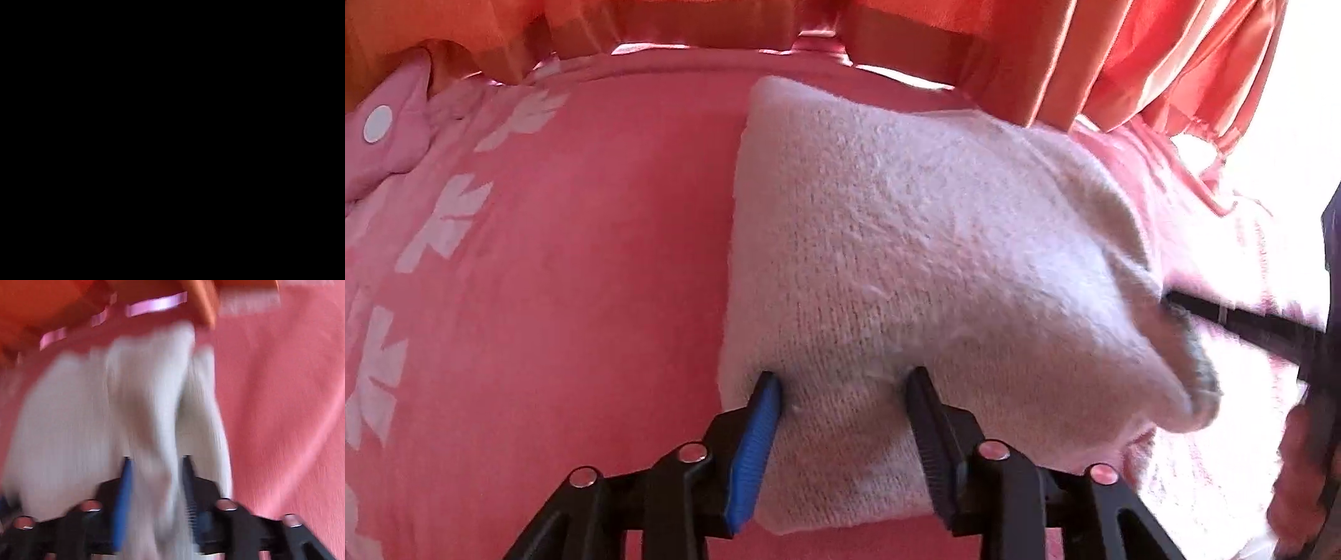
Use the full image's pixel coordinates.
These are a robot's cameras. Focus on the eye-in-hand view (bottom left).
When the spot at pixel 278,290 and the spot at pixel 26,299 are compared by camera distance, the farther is the spot at pixel 26,299.
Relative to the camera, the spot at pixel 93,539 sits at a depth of 6.5 cm.
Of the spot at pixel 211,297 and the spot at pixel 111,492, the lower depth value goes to the spot at pixel 111,492.
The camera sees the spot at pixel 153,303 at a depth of 37.1 cm.
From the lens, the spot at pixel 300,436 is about 17.4 cm away.
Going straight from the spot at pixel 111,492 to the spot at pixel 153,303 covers 37.7 cm.
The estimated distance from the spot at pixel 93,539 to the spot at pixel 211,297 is 32.0 cm.
